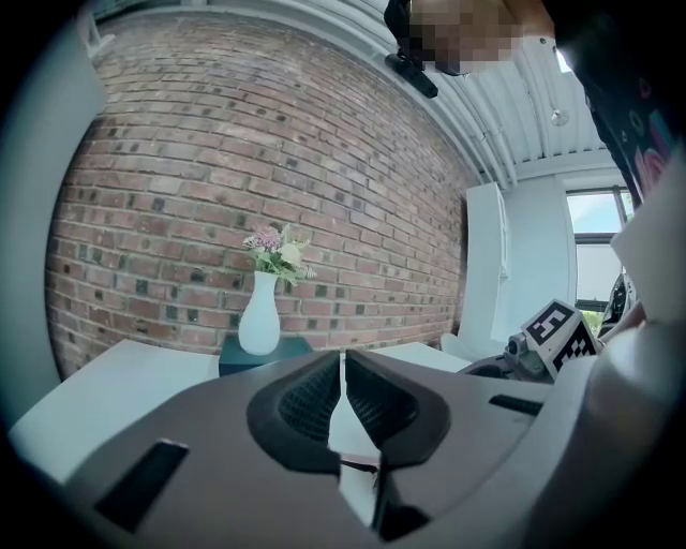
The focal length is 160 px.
The brick wall seen at (214, 160) is less than 40 inches from camera, true? Return a boolean.
true
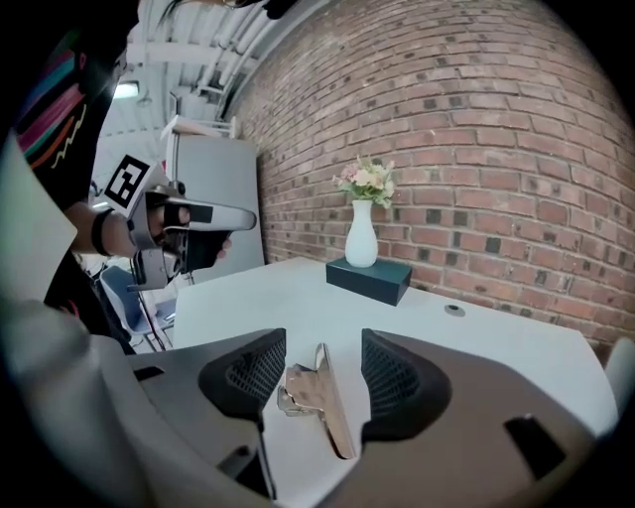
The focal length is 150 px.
The spot at (276, 331) is less than 7 inches from camera, true? Return a boolean.
true
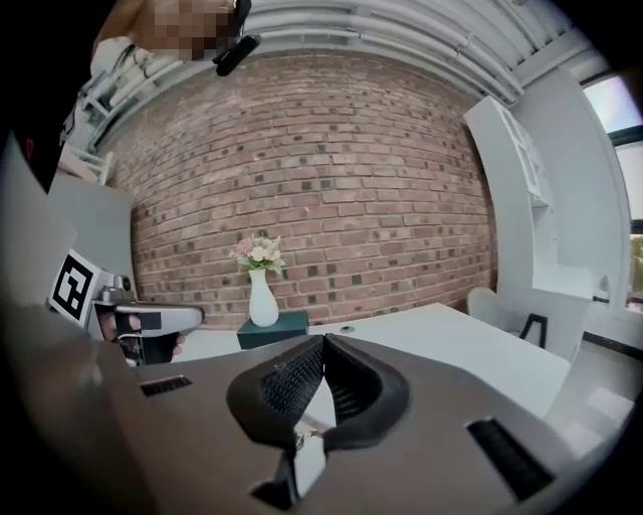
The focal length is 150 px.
The brick wall seen at (332, 182) is less than 20 inches from camera, true? Return a boolean.
false
